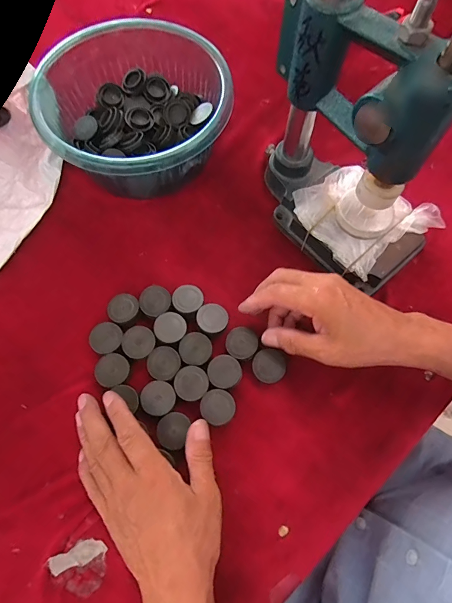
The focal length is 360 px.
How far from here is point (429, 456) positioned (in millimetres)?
436

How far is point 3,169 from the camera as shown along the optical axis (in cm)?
44.8

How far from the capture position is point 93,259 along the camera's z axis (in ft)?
1.340

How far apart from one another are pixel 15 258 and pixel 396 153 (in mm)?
399

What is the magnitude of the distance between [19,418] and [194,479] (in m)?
0.185

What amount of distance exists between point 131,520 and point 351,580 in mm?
224

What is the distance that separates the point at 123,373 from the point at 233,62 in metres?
0.464

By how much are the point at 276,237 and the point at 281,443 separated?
0.739ft

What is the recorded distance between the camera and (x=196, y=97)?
1.491 feet

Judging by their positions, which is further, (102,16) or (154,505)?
(102,16)

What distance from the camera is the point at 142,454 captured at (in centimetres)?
29.4

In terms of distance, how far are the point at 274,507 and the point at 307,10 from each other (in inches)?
15.92

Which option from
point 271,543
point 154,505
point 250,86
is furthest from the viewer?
point 250,86

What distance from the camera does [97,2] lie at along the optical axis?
578mm

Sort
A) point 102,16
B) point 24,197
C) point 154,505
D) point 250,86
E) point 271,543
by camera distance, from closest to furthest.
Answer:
1. point 154,505
2. point 271,543
3. point 24,197
4. point 250,86
5. point 102,16

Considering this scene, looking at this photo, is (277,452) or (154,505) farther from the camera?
(277,452)

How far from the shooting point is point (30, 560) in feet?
1.016

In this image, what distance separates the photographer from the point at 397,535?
0.317 metres

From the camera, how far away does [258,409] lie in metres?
0.349

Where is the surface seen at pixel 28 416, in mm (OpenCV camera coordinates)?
(-192, 112, 351)

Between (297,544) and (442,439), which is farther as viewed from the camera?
(442,439)

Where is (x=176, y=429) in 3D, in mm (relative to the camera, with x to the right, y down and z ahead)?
(-47, 119, 337)

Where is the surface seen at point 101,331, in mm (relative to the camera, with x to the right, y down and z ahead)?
(-125, 30, 363)
